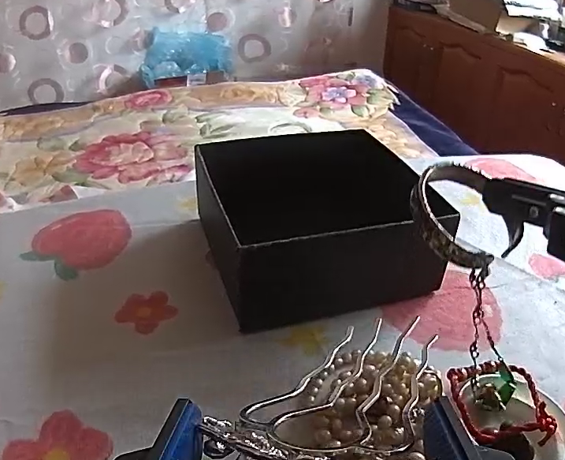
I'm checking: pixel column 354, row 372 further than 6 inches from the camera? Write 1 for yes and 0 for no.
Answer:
1
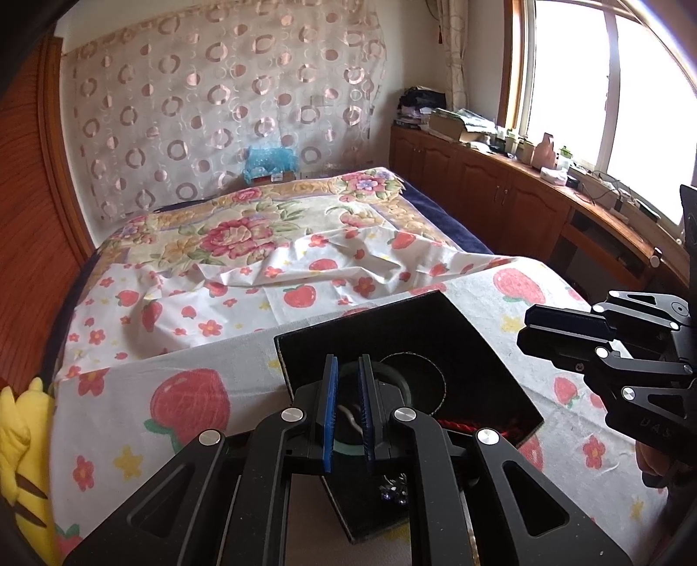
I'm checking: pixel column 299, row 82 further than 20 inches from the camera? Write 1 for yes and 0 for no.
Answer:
1
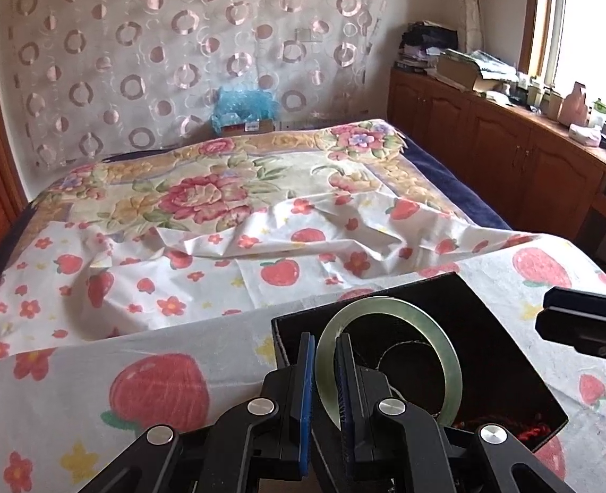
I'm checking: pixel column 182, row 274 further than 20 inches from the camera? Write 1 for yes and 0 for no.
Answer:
1
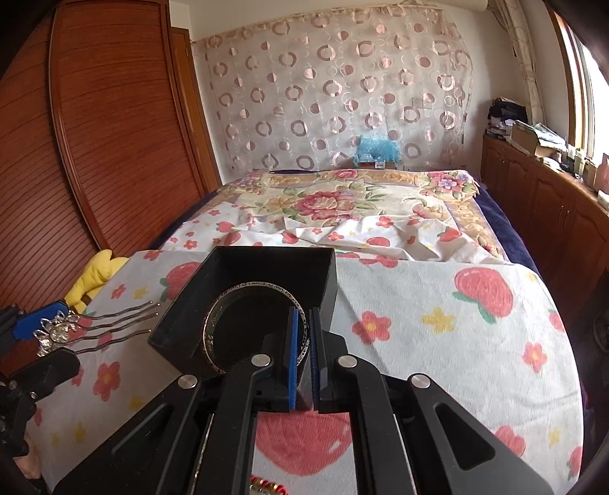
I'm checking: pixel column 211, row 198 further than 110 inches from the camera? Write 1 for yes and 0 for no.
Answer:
0
